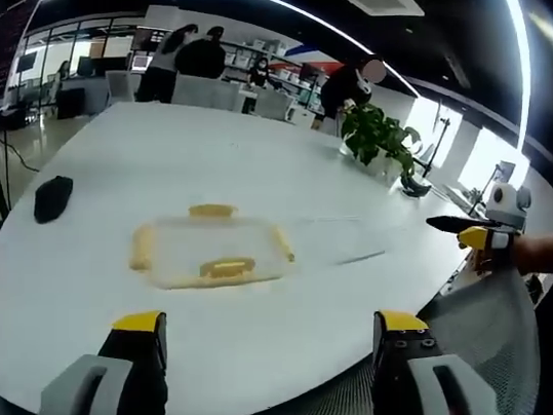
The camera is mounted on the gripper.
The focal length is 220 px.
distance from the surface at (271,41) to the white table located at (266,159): 606 cm.
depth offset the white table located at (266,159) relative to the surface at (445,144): -352 cm.
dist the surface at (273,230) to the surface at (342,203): 24 cm.
